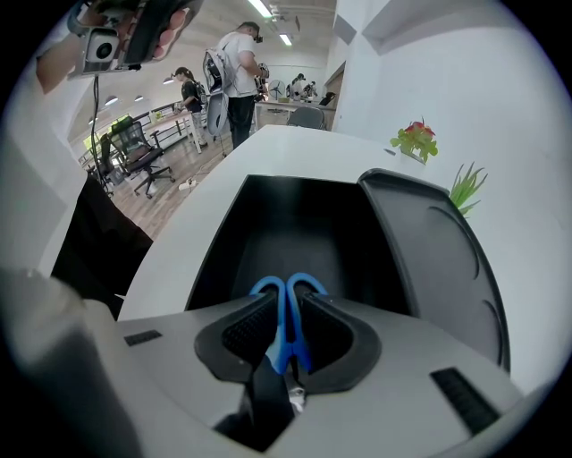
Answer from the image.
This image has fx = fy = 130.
Prompt: closer one? pixel column 346, row 117 / pixel column 293, row 219
Response: pixel column 293, row 219

Prompt: Range to pixel column 172, row 309?
Response: approximately 93 mm

Prompt: Between pixel column 346, row 117 and pixel column 293, row 189, what's the distance?
Response: approximately 1235 mm

Prompt: Could you check which is nearer to the camera, pixel column 293, row 189 or pixel column 200, row 162?
Response: pixel column 293, row 189

Prompt: In terms of depth, which comes first from the camera: pixel column 201, row 184 or pixel column 323, row 226?
Response: pixel column 323, row 226

Prompt: What is the distance between pixel column 323, row 226 and pixel column 200, row 162, measured point to point?
Response: approximately 2396 mm

